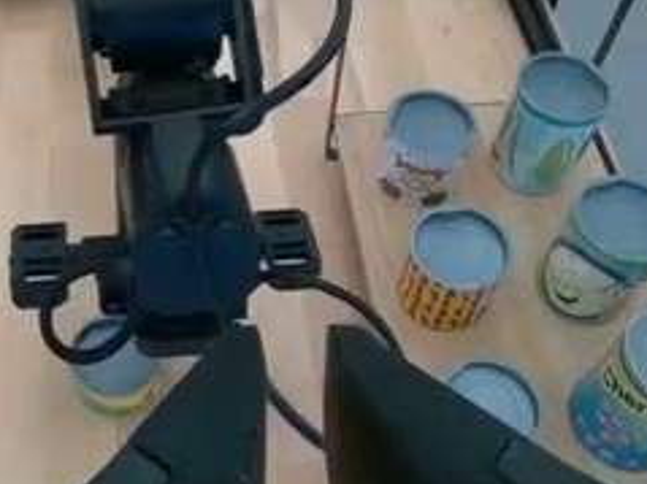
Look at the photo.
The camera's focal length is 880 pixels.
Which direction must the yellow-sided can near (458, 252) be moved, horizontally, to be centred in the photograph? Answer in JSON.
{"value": "left"}
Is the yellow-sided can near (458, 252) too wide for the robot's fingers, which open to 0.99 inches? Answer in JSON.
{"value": true}
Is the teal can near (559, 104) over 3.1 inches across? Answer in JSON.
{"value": false}
